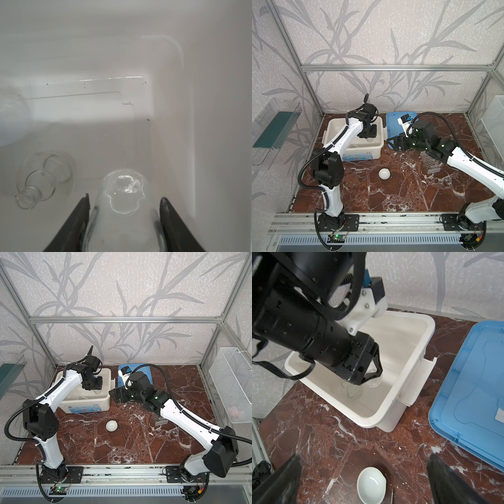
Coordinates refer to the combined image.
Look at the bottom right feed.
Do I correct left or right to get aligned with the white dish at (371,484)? Right.
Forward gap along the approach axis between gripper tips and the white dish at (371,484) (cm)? Around 12.2cm forward.
